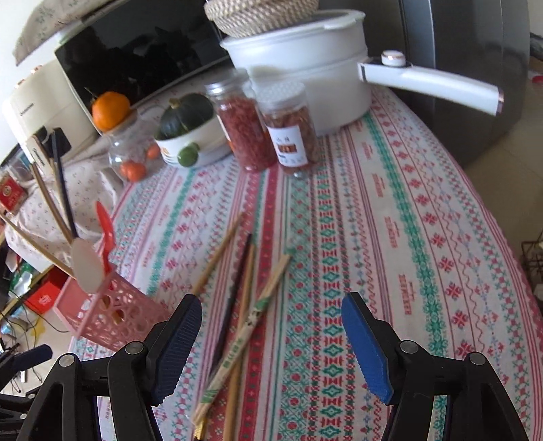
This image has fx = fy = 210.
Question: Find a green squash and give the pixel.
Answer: (186, 122)

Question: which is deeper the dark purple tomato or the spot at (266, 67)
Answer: not in frame

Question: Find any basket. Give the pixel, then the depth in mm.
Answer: (112, 315), 177mm

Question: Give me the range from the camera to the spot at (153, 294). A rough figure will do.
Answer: 276mm

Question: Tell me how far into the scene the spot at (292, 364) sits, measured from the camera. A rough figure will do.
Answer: 188mm

